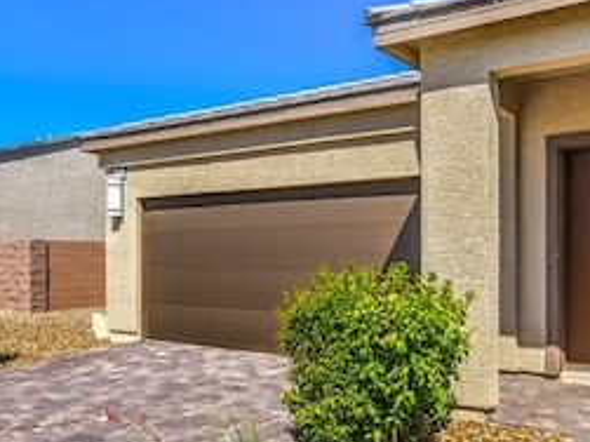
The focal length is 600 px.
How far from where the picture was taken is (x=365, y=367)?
4217 millimetres

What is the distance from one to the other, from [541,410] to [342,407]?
92.7 inches

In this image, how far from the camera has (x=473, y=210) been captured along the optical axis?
17.1 feet

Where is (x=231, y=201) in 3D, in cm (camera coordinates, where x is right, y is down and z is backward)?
(-95, -29, -956)

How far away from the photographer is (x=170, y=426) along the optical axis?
18.5 ft

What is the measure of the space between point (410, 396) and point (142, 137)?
7.56 metres

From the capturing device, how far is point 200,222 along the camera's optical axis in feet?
32.4

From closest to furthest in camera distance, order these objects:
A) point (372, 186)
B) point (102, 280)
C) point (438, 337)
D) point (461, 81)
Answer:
point (438, 337) < point (461, 81) < point (372, 186) < point (102, 280)

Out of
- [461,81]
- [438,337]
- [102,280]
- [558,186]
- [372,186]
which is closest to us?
[438,337]

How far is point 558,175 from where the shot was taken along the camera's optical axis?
21.8 feet

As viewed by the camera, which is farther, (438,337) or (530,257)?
(530,257)

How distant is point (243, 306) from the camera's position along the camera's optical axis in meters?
9.34

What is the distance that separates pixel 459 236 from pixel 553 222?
1959 mm

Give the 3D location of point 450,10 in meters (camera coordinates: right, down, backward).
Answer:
(1.41, -1.87, -5.38)

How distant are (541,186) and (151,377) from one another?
5296mm

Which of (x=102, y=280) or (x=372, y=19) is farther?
(x=102, y=280)

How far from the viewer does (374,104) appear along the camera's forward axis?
7753mm

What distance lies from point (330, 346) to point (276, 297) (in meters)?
4.62

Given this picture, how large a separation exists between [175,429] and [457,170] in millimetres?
3493

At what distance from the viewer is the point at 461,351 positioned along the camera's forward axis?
182 inches

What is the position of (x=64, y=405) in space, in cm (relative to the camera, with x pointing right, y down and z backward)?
(-246, 201, -660)

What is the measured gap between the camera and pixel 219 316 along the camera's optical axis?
9.62 m

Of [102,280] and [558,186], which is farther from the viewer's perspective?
[102,280]
